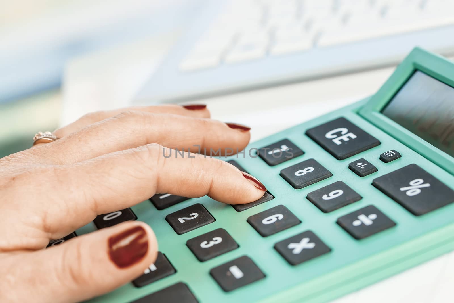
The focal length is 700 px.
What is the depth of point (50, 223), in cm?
21.8
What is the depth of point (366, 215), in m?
0.22
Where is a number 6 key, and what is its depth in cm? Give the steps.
Pixel: (273, 221)
Edge pixels: (248, 222), (297, 217)
Size in the image = √((297 − 248)² + (222 − 217)²) = 49 px
True size ≈ 1.6 cm
Depth = focal length × true size ÷ size in the image = 700 × 1.6 ÷ 49 = 22.9 cm
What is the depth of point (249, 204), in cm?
23.9
